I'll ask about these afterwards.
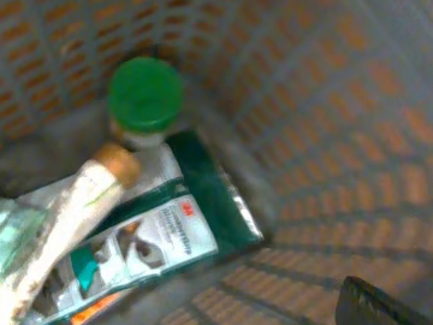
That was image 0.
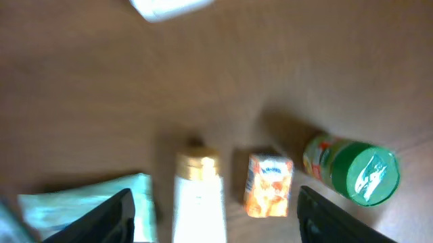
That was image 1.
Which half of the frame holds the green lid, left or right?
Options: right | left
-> right
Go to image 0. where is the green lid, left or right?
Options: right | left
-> left
